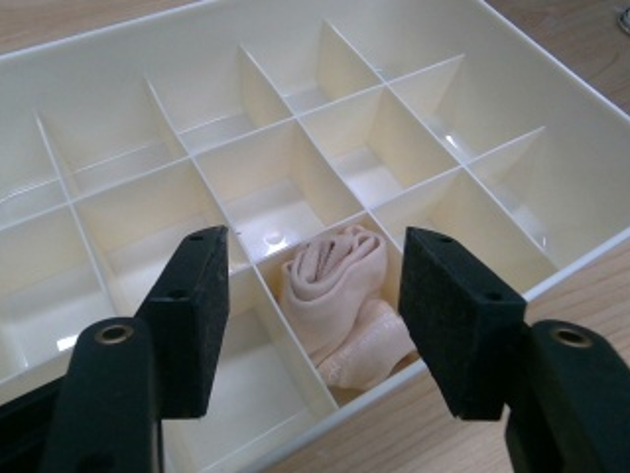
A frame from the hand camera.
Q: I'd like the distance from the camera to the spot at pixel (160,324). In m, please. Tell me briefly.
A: The camera is separated from the spot at pixel (160,324) by 0.070 metres.
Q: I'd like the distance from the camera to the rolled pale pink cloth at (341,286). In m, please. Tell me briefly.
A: The camera is separated from the rolled pale pink cloth at (341,286) by 0.165 metres.
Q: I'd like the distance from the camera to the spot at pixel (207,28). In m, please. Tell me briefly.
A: The camera is separated from the spot at pixel (207,28) by 0.221 metres.
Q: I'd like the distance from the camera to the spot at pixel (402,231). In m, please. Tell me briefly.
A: The camera is separated from the spot at pixel (402,231) by 0.243 metres.
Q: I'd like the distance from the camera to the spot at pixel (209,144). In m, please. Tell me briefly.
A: The camera is separated from the spot at pixel (209,144) by 0.257 metres.
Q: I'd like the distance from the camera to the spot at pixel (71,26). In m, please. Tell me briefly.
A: The camera is separated from the spot at pixel (71,26) by 0.298 metres.
